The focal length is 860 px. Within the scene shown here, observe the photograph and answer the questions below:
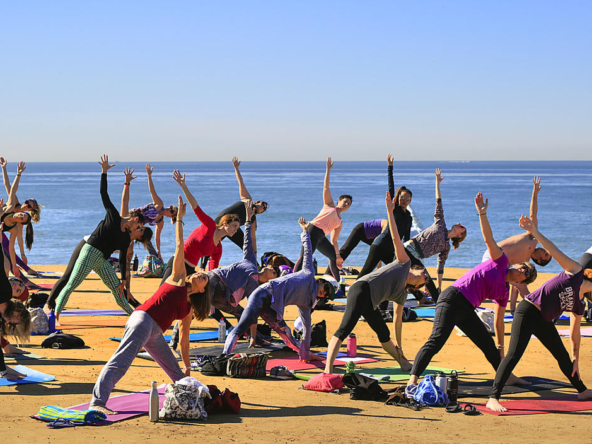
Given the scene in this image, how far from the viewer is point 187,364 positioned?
8.82 metres

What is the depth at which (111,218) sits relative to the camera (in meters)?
12.8

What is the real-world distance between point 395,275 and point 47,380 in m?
4.00

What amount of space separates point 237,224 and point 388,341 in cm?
262

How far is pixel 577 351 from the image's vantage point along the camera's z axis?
949 centimetres

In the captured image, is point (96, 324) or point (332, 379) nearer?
point (332, 379)

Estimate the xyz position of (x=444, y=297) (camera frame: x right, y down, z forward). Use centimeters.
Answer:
(151, 77, 879)

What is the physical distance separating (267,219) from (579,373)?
3860cm

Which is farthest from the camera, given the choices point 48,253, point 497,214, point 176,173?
point 497,214

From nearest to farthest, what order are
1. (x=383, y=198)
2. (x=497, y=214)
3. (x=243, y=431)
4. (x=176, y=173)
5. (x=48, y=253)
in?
1. (x=243, y=431)
2. (x=176, y=173)
3. (x=48, y=253)
4. (x=497, y=214)
5. (x=383, y=198)

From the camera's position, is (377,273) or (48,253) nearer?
(377,273)

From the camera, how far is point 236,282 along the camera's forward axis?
10793 millimetres

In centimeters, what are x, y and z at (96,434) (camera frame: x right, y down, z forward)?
(-166, 177, 720)

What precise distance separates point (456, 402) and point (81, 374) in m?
4.20

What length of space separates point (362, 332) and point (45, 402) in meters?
6.23

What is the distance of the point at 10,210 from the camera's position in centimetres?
1238

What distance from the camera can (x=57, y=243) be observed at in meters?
35.1

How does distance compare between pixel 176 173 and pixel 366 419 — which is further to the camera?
pixel 176 173

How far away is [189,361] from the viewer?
8944 millimetres

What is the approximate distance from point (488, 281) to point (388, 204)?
4.95 feet

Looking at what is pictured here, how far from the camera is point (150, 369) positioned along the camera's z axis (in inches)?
404

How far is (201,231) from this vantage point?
1171 cm

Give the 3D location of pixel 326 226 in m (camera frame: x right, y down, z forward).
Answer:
(0.59, 0.09, 16.85)
